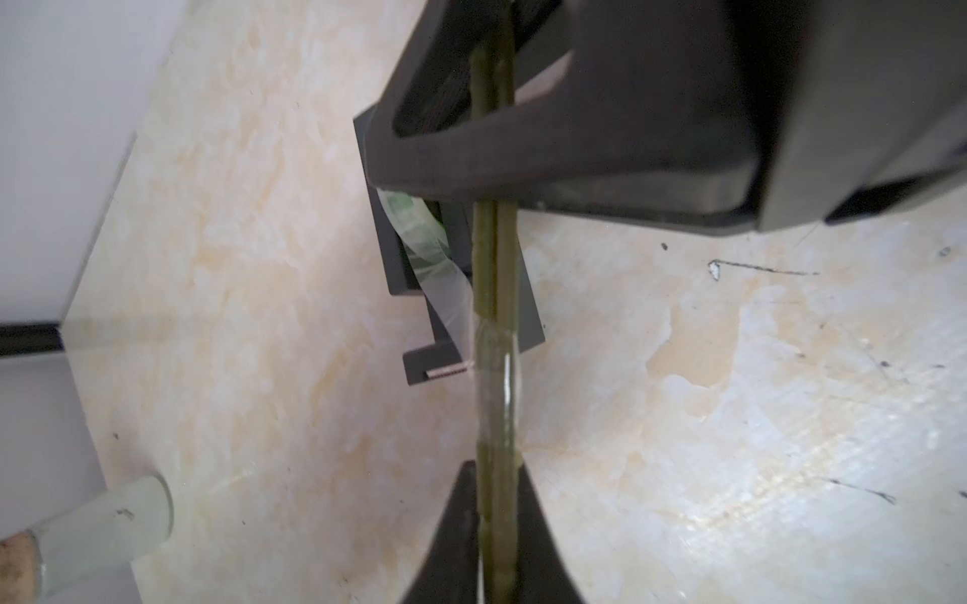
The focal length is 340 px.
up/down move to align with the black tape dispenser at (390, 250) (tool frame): up 3.9 centimeters
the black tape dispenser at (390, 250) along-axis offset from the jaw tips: 7.0 centimeters
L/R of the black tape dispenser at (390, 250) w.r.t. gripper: left
